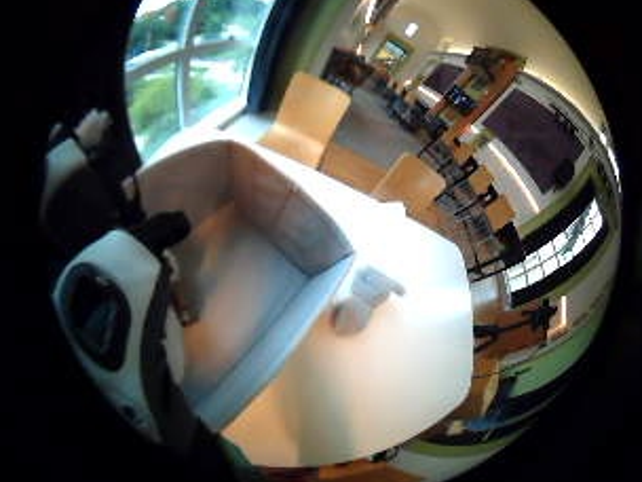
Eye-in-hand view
<question>What's the camera's distance to the point at 227,151 (mm)? No need to be exact.</question>
<answer>Depth: 205 mm.</answer>
<question>how far away is the point at 372,225 from the camera in this shot
(in mm) No need to be exact.</question>
<answer>Its depth is about 466 mm.</answer>
<question>which one closer to camera, the point at 267,309 or the point at 444,284?</question>
<answer>Going with the point at 267,309.</answer>
<question>Let me know the depth of the point at 184,275. (in mm) No need to be exact.</question>
<answer>Maybe 217 mm.</answer>
<question>Of the point at 368,332 and the point at 294,214, is the latter farther from the camera? Answer yes or no.</question>
<answer>No.</answer>
